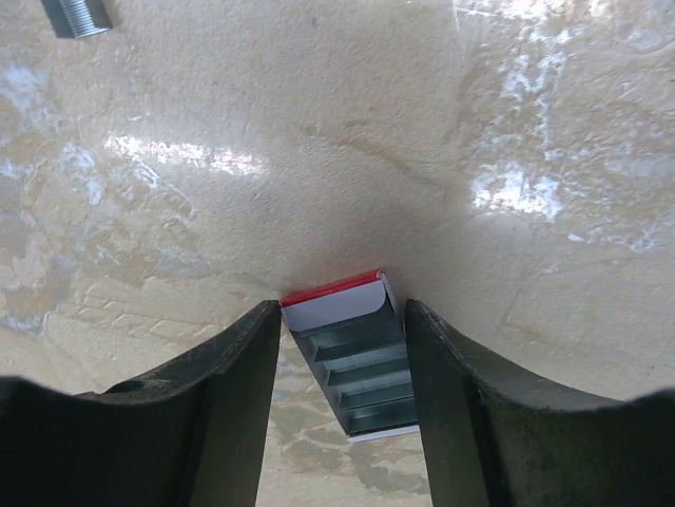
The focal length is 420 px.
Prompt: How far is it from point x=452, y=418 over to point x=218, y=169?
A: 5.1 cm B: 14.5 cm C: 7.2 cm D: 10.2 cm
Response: D

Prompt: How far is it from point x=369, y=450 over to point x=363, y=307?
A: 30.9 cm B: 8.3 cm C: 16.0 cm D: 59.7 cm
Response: B

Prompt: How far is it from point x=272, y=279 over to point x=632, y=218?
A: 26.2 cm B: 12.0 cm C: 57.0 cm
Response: B

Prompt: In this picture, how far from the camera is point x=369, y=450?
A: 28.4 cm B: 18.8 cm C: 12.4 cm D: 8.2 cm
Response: B

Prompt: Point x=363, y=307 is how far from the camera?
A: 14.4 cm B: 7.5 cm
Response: A

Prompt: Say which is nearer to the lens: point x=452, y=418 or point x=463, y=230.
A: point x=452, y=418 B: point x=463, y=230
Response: A

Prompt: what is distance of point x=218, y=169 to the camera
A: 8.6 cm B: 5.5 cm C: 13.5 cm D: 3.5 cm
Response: C

